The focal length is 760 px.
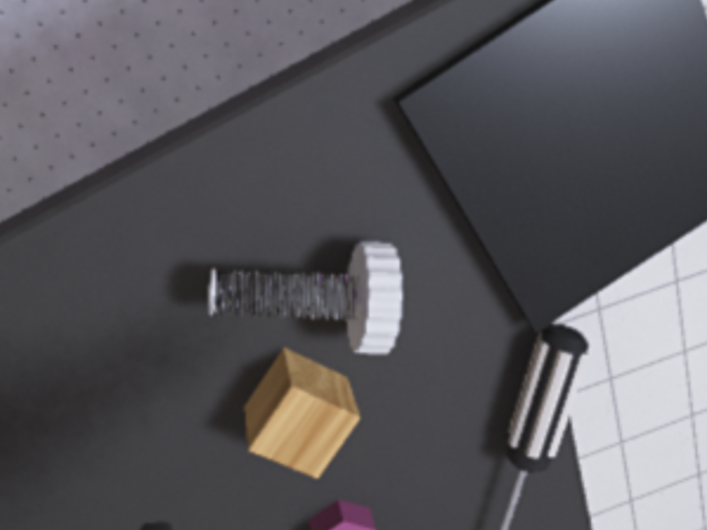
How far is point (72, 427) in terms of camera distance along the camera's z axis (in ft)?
0.93

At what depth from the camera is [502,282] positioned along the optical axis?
293 mm

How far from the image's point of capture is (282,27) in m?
1.15

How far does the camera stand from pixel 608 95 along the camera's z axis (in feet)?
0.85

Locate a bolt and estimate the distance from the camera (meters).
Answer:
(325,296), 0.254 meters

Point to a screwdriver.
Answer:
(542, 412)

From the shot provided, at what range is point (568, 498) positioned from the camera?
0.34 metres

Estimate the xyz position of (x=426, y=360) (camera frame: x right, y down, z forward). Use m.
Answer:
(0.029, 0.038, 0.301)

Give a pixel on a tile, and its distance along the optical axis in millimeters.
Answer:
(589,128), 264 millimeters

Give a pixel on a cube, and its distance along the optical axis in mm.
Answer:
(301, 415), 266 mm

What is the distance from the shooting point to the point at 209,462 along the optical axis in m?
0.30

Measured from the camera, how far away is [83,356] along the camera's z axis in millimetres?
275

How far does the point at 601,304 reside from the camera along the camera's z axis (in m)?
0.30

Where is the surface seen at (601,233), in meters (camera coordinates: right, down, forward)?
(0.093, -0.012, 0.280)
